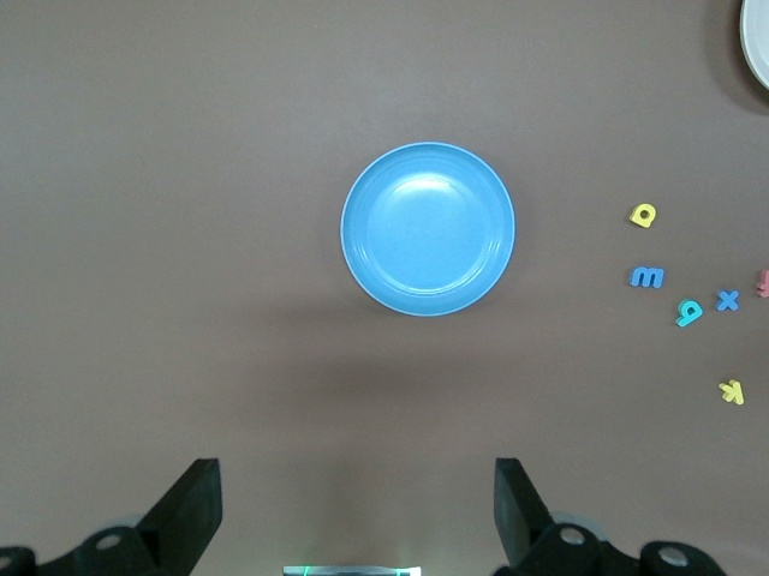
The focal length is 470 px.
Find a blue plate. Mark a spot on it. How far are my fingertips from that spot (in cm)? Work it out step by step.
Where the fingertips would meet: pixel (359, 469), depth ≈ 16.4 cm
Blue plate: pixel (428, 227), depth ≈ 54.1 cm
Forward = object depth − fingertip depth = 54.1 − 16.4 = 37.7 cm
Right of the fingertips ≈ 5.7 cm
Down from the fingertips ≈ -13.9 cm
Straight-line distance = √(forward² + right² + down²) = √(37.7² + 5.7² + (-13.9)²) = 40.6 cm
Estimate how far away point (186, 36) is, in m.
0.507
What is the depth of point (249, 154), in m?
0.533
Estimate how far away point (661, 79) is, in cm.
51.4
